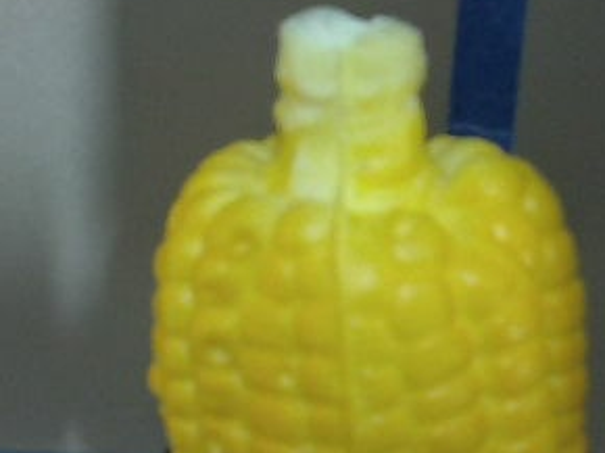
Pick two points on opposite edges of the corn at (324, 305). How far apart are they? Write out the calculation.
True size: about 5.0 cm
Edge pixels: (155, 305), (583, 305)
Size in the image = 583 - 155 = 428 px
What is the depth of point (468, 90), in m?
0.148
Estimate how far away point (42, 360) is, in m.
0.152
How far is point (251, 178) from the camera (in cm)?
10.9
